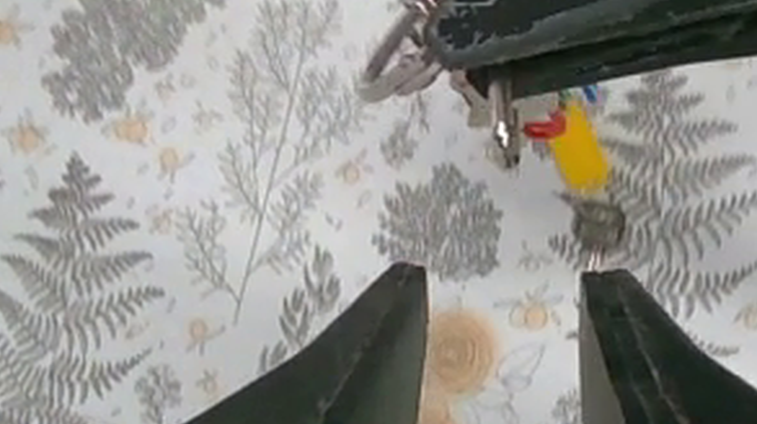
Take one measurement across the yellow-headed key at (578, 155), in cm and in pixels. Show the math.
True span ≈ 3.4 cm
Opposite edges: (564, 123), (594, 189)
Span in pixels = √((594 - 564)² + (189 - 123)²) = 72 px
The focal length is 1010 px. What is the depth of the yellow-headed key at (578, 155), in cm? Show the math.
Distance = focal length × true span / span in pixels = 1010 × 3.4 / 72 = 47.7 cm
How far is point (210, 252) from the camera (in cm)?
49.7
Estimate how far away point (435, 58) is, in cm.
18.7
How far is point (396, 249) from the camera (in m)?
0.485
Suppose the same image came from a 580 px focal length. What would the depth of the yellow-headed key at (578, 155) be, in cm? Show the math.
Distance = focal length × true span / span in pixels = 580 × 3.4 / 72 = 27.4 cm
